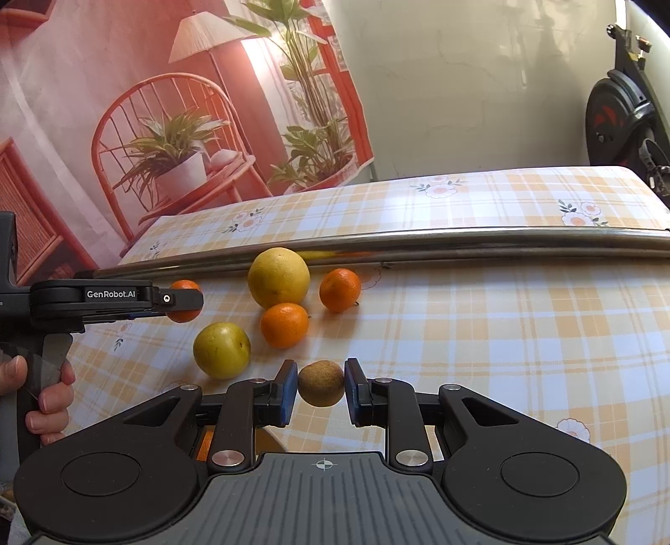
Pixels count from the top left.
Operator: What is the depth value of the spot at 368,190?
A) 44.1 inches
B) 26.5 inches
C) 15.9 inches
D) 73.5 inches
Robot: C
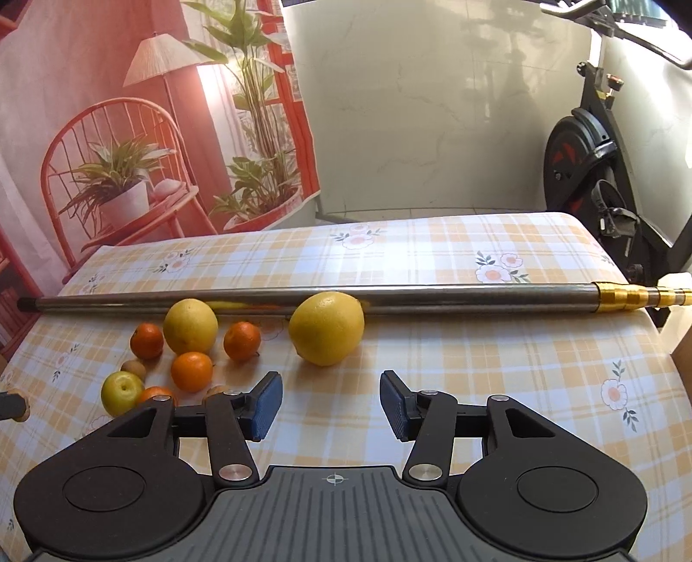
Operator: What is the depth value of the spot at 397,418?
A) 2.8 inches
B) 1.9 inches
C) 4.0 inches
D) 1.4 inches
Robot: C
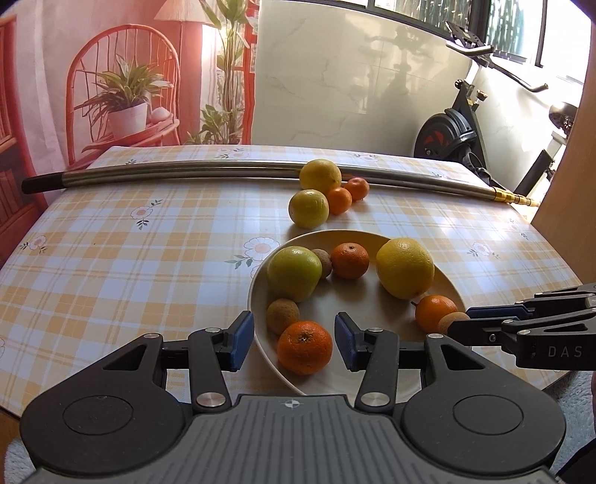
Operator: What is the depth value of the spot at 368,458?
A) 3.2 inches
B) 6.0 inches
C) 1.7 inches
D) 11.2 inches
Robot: C
